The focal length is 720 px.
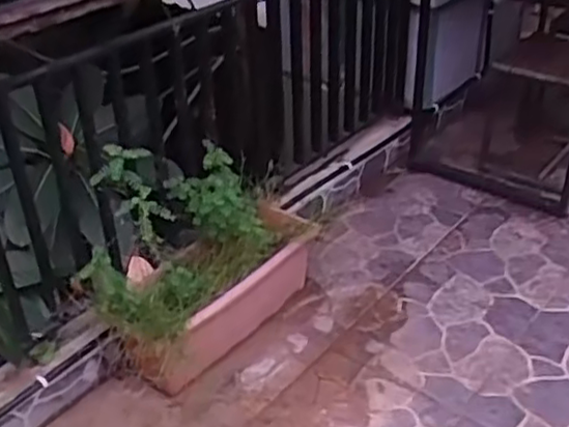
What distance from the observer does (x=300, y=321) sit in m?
2.051

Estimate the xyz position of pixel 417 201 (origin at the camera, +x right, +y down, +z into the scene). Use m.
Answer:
(0.477, -0.043, 2.579)

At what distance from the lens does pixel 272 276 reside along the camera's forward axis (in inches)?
79.07

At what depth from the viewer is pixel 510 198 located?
8.403ft

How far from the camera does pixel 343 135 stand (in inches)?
101.20

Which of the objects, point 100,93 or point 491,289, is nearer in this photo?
point 100,93

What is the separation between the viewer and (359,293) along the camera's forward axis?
213.7 cm

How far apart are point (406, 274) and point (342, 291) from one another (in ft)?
0.730

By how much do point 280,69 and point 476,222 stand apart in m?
0.842

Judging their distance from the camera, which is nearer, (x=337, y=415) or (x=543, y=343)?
(x=337, y=415)

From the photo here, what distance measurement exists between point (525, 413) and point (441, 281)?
53.1 cm

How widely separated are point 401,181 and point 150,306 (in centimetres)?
131.1

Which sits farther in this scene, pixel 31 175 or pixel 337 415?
pixel 31 175

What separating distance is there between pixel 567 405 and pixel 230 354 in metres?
0.862

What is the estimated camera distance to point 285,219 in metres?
2.017

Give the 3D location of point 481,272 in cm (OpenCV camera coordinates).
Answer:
(61.1, 18.2, 222.5)

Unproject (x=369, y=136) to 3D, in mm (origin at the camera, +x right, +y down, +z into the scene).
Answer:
(318, -289, 2685)

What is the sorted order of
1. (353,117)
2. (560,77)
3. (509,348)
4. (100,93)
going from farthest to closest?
1. (353,117)
2. (560,77)
3. (509,348)
4. (100,93)

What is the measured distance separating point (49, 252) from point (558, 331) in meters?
1.373

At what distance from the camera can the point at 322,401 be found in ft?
5.913

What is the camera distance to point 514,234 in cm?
237.5

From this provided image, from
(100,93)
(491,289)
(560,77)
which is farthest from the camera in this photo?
(560,77)

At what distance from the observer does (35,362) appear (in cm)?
177.3
